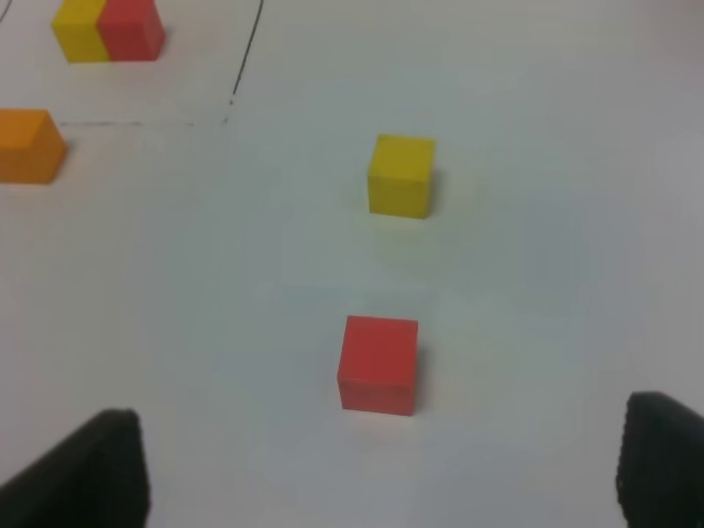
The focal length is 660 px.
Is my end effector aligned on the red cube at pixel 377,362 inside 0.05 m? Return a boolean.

False

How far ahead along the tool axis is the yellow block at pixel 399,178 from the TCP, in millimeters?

329 mm

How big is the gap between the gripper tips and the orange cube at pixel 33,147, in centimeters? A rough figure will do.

45 cm

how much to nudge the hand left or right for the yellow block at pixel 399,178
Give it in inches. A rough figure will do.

Right: 1 in

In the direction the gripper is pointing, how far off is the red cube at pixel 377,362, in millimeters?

212 mm

